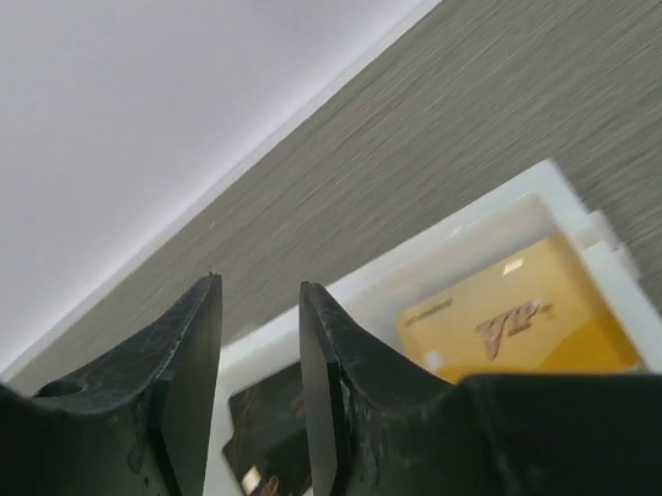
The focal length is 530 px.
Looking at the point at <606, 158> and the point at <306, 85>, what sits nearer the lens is the point at <606, 158>.
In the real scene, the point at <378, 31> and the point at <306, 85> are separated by 6.2 centimeters, point to point.
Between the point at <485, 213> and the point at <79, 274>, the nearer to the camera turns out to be the point at <485, 213>.
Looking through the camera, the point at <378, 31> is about 37.1 centimeters away.
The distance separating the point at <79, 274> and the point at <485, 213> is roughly 40.0 centimeters.
